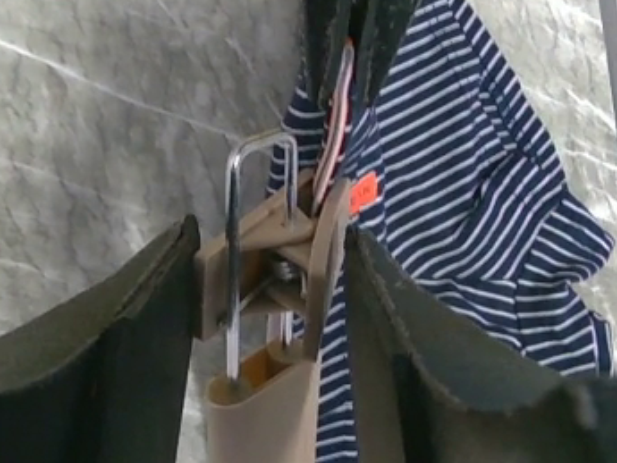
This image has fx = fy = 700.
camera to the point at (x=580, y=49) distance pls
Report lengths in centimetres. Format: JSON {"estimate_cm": 34.0}
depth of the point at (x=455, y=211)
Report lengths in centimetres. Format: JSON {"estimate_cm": 30.1}
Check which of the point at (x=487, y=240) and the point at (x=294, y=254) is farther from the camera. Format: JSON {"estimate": "point at (x=487, y=240)"}
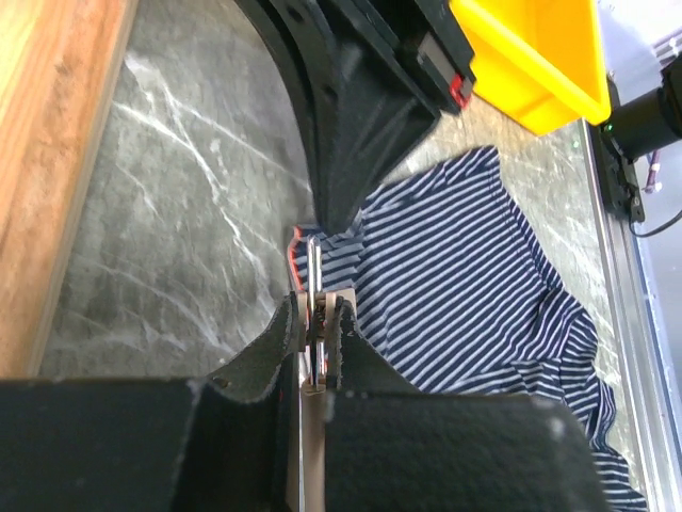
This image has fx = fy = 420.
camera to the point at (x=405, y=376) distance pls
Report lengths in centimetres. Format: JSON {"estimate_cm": 24.9}
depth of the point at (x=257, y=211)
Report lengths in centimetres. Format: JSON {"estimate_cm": 23.2}
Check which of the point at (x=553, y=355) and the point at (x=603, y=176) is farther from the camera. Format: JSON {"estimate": "point at (x=603, y=176)"}
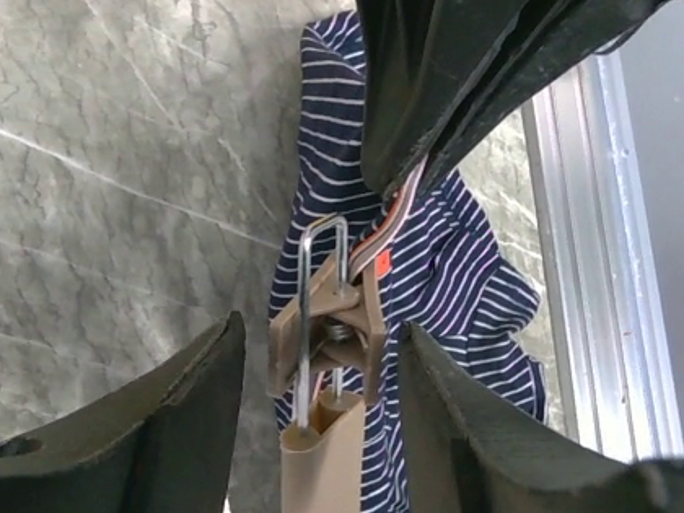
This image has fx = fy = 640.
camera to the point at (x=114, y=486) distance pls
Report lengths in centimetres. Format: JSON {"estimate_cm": 6.9}
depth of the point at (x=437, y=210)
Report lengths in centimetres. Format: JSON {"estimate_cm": 34.2}
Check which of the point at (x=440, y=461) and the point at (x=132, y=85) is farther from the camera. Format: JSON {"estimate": "point at (x=132, y=85)"}
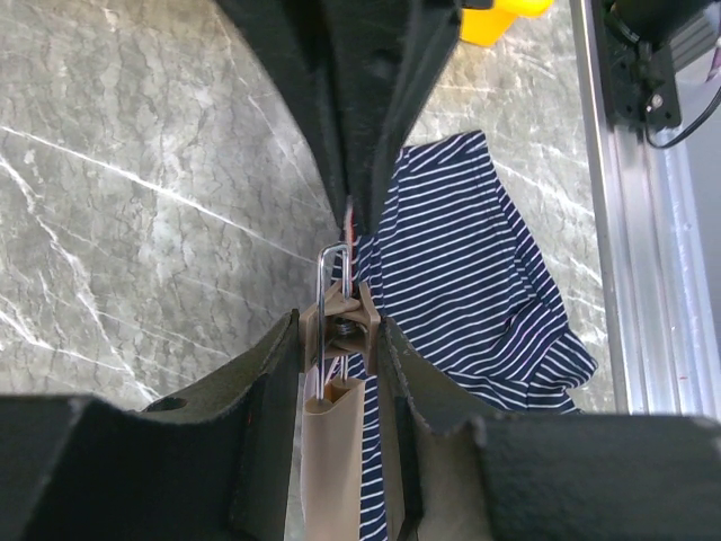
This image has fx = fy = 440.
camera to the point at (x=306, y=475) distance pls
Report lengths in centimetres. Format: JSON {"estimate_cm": 15.5}
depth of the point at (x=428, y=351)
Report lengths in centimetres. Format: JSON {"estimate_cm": 28.2}
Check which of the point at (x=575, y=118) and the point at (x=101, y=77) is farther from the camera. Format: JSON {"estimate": "point at (x=575, y=118)"}
